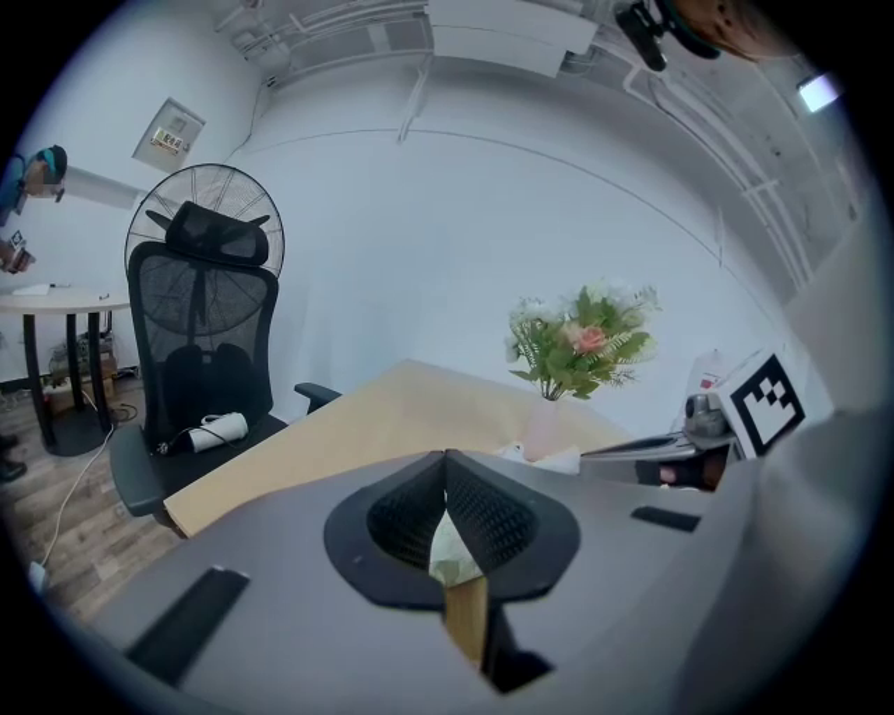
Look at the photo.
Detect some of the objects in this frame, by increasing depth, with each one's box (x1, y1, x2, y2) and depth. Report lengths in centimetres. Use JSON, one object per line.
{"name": "flower bouquet", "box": [507, 283, 659, 401], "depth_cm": 27.1}
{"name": "pink vase", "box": [522, 397, 557, 462], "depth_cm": 35.6}

